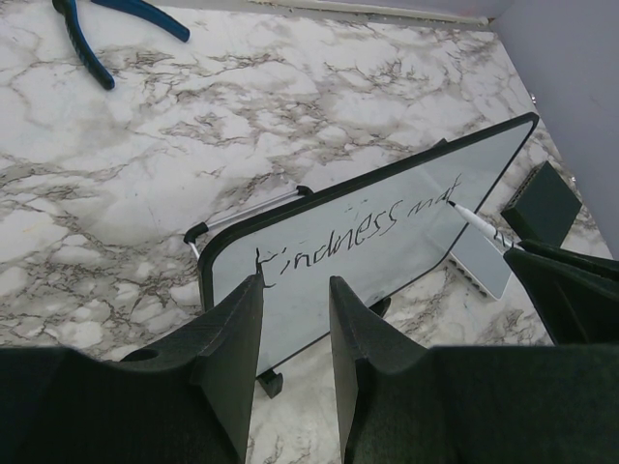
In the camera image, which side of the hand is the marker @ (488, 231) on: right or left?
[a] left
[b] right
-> [b] right
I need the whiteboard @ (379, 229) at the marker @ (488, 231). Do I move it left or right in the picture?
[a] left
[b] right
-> [b] right
